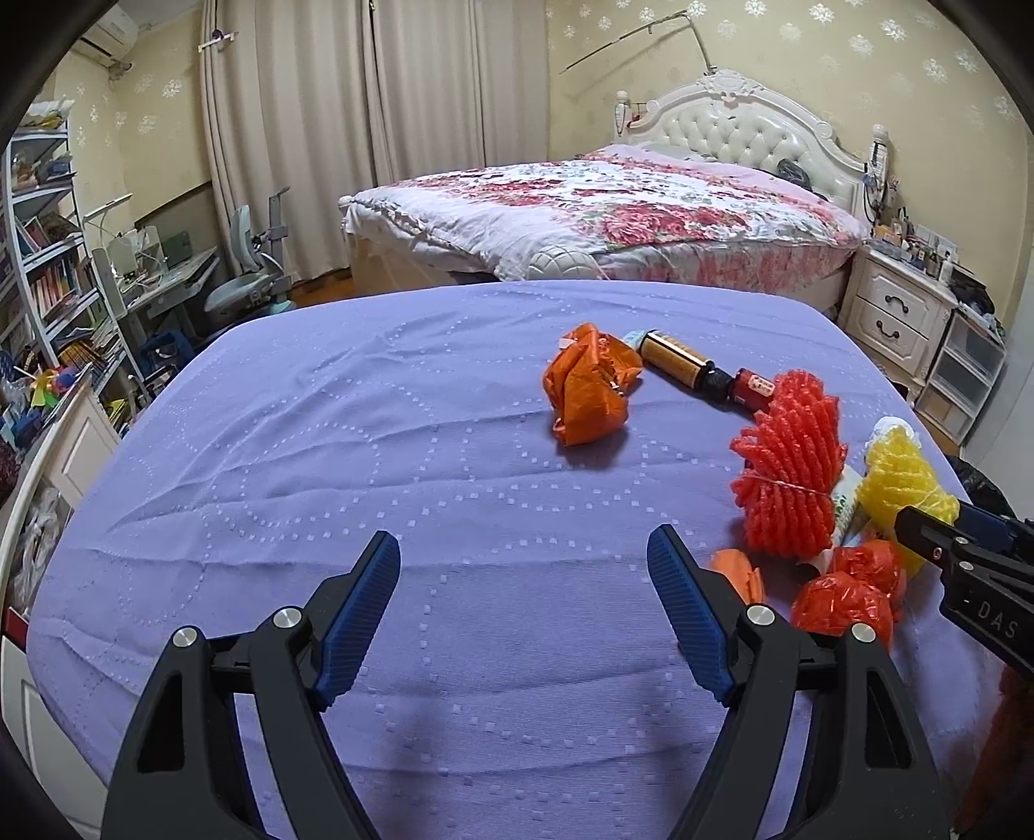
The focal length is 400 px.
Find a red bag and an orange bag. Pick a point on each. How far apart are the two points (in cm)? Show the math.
Red bag: at (834, 602), depth ~ 10.4 cm
Orange bag: at (587, 380), depth ~ 20.3 cm
Offset across the image ~ 12.3 cm
Depth offset = 20.3 - 10.4 = 9.9 cm
Distance = sqrt(offset across the image**2 + depth offset**2) = sqrt(12.3**2 + 9.9**2) = 15.8 cm
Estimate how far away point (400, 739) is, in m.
0.111
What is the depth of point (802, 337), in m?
0.304
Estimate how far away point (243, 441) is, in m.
0.240
